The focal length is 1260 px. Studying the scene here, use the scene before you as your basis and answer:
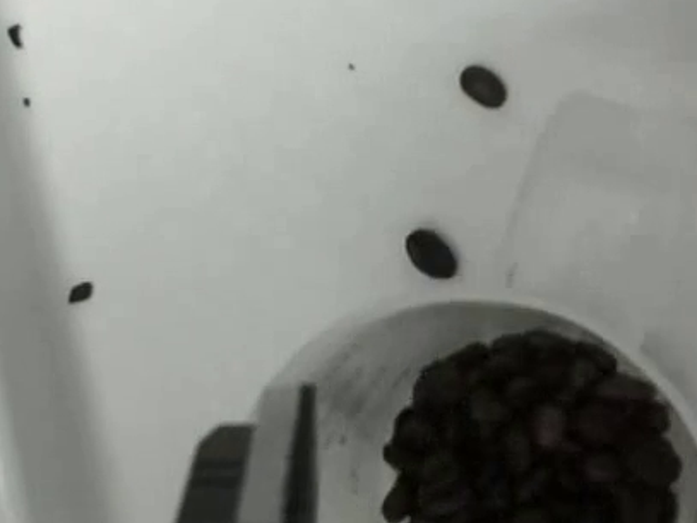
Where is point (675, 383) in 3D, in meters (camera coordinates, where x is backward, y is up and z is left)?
(-0.270, -0.026, -0.071)

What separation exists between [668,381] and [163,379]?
0.399 ft

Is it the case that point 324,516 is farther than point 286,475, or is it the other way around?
point 324,516

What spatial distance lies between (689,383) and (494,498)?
2.07 inches

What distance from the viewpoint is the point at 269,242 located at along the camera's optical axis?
0.301 m

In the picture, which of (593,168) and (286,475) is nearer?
(286,475)

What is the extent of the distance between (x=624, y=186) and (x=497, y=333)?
4.3 centimetres

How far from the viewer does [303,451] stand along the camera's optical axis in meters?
0.145

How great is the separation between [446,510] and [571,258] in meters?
0.064

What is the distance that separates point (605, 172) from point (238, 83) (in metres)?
0.090

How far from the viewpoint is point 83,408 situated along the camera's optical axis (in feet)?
1.020

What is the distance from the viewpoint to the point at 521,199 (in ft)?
0.933

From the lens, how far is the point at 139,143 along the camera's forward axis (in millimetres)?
311

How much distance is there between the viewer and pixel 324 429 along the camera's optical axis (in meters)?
0.286

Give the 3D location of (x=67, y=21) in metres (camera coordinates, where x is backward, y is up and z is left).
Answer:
(-0.318, 0.060, 0.070)

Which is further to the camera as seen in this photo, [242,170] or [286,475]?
[242,170]

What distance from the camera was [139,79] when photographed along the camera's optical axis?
31.2cm

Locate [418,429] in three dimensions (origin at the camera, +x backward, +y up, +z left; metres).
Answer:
(-0.264, -0.036, -0.015)

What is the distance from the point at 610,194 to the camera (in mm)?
279

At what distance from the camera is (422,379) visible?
0.266m

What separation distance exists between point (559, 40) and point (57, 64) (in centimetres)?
12.5
